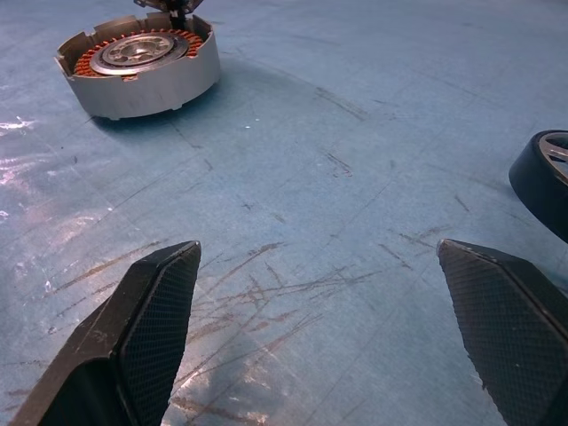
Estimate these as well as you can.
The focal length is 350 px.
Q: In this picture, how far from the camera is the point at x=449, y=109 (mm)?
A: 203
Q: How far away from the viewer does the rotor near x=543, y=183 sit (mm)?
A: 119
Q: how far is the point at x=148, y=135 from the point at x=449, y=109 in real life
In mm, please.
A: 175
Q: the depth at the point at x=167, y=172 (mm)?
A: 177
